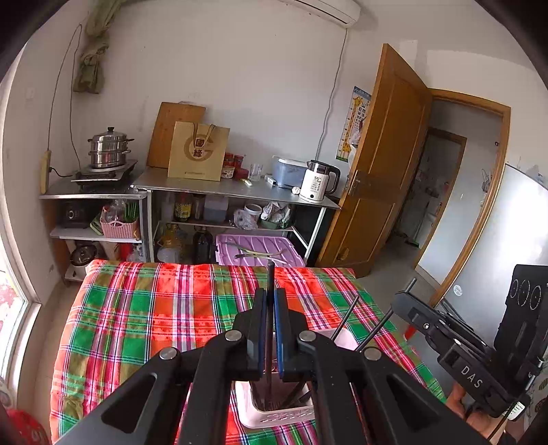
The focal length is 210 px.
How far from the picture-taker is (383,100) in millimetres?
978

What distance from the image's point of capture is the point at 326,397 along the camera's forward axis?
0.049m

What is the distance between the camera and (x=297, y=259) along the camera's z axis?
1358mm

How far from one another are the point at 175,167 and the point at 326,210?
3.097 feet

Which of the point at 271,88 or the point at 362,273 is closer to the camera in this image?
the point at 271,88

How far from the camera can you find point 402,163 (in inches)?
53.27

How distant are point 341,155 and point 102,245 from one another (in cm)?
193.8

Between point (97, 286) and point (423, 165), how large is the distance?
3.966 m

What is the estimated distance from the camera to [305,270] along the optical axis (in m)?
0.621

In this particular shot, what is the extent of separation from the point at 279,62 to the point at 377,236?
1623 millimetres

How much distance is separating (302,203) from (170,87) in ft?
3.757

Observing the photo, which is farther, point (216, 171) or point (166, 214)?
point (166, 214)

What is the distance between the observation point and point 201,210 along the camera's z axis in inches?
53.69

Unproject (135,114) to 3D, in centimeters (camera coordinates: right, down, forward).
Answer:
(-88.1, -81.4, 97.0)

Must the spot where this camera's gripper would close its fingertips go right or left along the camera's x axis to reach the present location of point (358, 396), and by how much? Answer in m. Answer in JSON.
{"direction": "right", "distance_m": 0.033}

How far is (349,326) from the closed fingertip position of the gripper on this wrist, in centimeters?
40.9

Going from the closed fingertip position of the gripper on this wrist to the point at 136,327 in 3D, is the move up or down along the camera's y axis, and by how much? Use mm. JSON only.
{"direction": "down", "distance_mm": 129}

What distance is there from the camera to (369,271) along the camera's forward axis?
2.016 meters

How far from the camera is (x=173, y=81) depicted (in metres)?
0.951

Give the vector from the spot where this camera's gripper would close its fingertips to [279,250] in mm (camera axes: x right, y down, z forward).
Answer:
(58, 35, 1285)

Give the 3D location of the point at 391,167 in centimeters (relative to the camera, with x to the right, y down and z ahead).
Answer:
(88.9, -53.2, 131.5)

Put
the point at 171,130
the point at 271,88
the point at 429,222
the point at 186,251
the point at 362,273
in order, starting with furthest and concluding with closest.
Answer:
the point at 429,222 > the point at 362,273 > the point at 186,251 > the point at 271,88 > the point at 171,130

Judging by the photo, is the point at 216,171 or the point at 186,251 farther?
the point at 186,251

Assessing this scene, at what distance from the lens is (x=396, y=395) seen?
49 mm

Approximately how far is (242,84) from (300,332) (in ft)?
4.897

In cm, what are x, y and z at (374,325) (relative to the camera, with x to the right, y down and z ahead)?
(26.5, 22.1, 46.4)

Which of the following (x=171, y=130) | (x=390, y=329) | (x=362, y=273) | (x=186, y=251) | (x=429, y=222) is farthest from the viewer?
(x=429, y=222)
